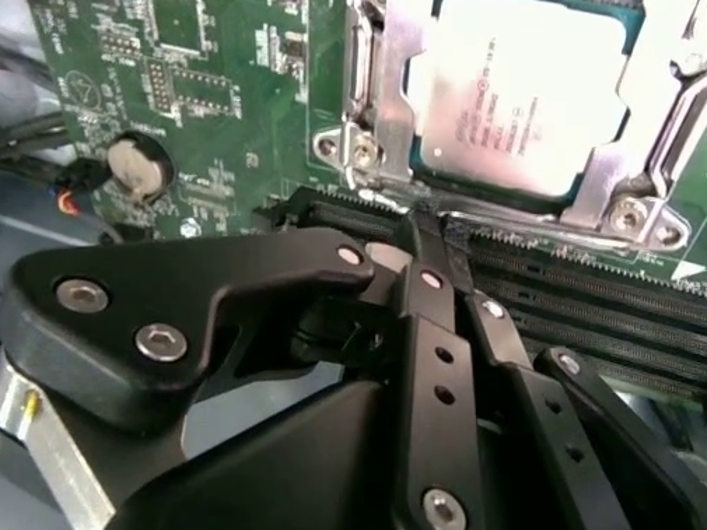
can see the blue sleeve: no
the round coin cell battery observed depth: 18cm
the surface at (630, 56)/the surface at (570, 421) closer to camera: the surface at (570, 421)
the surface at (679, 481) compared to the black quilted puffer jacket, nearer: black quilted puffer jacket not visible
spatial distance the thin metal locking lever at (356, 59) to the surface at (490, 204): 5cm
